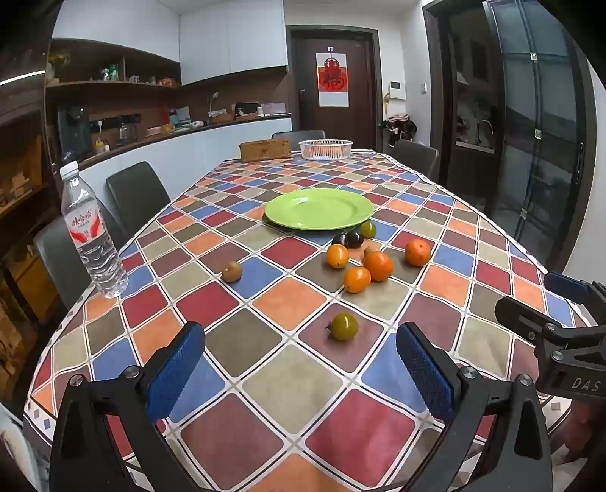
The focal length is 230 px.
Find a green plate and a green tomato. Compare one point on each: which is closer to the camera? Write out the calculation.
Green plate: at (312, 209), depth ≈ 48.9 cm
Green tomato: at (344, 325), depth ≈ 21.3 cm
Compare the depths: 21.3 < 48.9
Closer: green tomato
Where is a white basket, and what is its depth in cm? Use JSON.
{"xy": [312, 149], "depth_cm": 98.0}
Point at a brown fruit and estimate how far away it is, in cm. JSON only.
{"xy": [232, 270], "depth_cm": 29.8}
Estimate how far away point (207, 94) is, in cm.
182.4
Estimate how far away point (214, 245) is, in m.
0.397
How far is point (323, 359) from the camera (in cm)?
20.4
